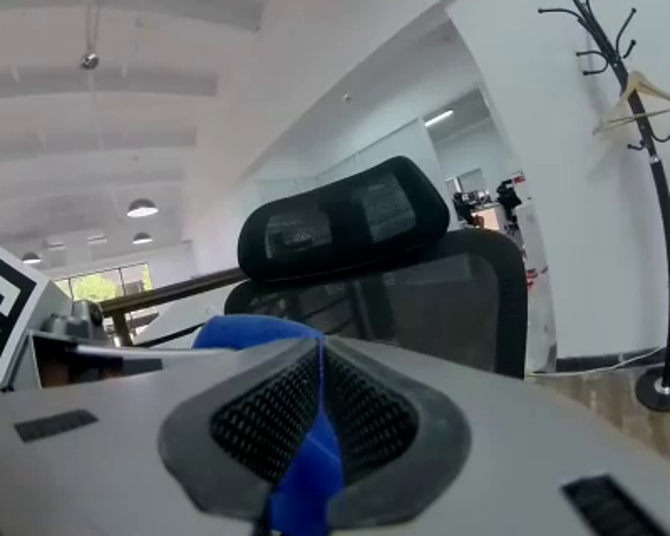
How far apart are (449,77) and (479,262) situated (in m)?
3.441

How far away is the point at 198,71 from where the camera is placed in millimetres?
2501

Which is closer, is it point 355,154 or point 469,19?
point 469,19

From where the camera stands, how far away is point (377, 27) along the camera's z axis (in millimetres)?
1191

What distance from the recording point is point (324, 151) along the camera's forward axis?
438.4cm

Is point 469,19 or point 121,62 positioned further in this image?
point 121,62

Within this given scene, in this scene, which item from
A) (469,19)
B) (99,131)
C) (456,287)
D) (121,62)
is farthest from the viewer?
(99,131)

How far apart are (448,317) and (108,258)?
7086 mm

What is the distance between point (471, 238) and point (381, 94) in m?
3.850

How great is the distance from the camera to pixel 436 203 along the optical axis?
1.086 ft

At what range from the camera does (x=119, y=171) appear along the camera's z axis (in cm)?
366.6

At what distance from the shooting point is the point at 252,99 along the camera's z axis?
94.88 inches

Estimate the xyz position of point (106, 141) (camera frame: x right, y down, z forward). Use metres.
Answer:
(-3.682, -1.849, 2.850)

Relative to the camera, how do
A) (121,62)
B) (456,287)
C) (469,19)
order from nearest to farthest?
1. (456,287)
2. (469,19)
3. (121,62)

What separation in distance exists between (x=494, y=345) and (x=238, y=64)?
367.0 centimetres

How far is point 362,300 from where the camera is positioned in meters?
0.427

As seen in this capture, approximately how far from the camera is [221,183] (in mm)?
3524

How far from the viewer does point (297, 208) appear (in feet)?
1.501

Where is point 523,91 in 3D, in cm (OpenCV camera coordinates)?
(93.4, -80.0, 88.0)

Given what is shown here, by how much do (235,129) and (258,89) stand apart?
768 mm

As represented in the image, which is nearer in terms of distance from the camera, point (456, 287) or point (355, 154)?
point (456, 287)

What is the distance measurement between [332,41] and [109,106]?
10.605ft

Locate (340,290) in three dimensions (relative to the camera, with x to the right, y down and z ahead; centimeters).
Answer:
(1.0, 3.9, 43.7)
